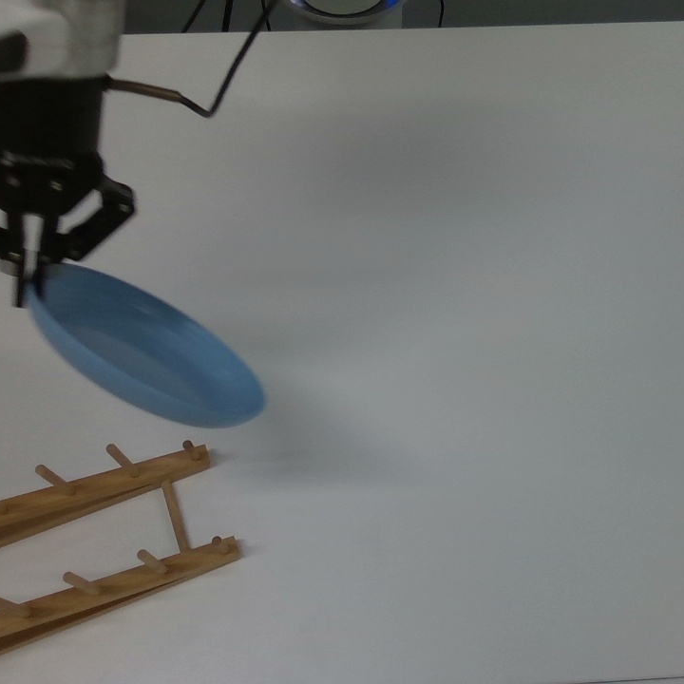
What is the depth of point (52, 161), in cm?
54.4
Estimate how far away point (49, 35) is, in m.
0.467
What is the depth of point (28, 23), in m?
0.454
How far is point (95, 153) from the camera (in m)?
0.551
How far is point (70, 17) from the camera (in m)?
0.471
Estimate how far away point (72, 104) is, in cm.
50.7
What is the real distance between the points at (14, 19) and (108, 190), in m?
0.143
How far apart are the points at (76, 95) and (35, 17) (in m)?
0.057
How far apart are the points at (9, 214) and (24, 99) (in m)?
0.088
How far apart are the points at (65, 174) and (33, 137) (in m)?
0.047
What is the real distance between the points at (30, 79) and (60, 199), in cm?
8.1
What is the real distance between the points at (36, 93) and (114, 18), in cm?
6.3
